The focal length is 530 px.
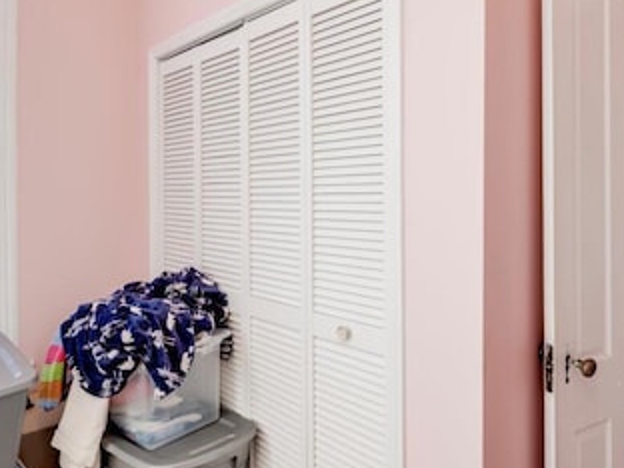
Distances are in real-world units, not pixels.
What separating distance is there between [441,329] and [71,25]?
2.26 meters

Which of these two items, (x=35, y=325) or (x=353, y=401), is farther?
(x=35, y=325)

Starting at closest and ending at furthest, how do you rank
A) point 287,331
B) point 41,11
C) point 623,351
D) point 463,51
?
point 463,51 → point 623,351 → point 287,331 → point 41,11

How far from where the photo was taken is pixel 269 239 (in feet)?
6.59

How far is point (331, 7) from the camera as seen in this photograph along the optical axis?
1.67 meters

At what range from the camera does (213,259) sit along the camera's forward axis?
90.6 inches

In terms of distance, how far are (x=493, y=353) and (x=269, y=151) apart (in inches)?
41.2

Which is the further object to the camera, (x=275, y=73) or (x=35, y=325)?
(x=35, y=325)

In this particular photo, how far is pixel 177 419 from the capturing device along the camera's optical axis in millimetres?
2103

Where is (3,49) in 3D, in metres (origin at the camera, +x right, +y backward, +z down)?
(-1.42, -2.28, -0.85)

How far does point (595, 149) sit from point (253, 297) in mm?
1282

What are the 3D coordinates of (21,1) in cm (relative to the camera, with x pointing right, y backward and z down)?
(-137, -231, -109)

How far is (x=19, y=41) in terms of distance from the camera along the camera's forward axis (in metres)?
2.32

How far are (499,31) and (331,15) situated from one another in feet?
1.92

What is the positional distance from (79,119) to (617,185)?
2.31 metres

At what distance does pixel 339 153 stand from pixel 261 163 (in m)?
0.42

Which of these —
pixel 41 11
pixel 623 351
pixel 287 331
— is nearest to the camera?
pixel 623 351

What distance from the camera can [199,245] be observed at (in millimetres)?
2381

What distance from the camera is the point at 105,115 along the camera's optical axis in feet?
8.66

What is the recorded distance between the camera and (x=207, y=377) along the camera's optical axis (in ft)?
7.26

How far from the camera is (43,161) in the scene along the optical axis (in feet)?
8.00

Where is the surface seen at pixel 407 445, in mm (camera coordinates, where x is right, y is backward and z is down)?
(260, -1567, 586)

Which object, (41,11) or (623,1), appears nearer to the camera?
(623,1)
